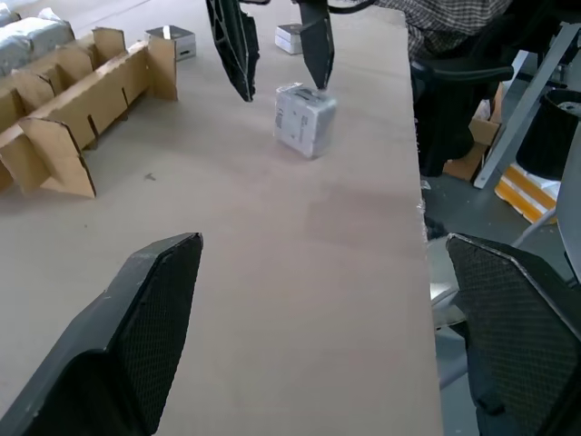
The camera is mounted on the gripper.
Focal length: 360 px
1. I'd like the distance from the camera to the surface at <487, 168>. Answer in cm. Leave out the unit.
145
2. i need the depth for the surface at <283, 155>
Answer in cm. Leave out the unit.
27
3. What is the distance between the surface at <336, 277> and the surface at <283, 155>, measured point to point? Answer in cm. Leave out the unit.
11
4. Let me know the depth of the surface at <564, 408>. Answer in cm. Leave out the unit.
6
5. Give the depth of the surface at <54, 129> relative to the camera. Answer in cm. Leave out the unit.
19
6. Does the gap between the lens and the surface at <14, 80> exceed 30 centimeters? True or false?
False.
